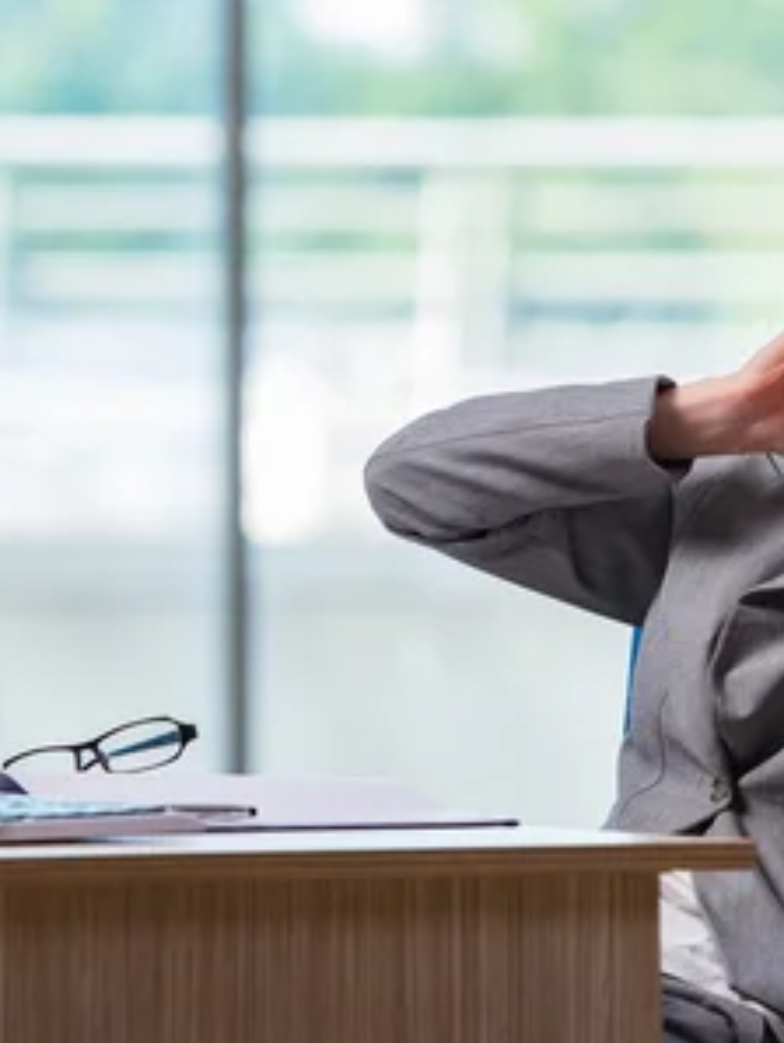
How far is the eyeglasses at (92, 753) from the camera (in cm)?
396.5
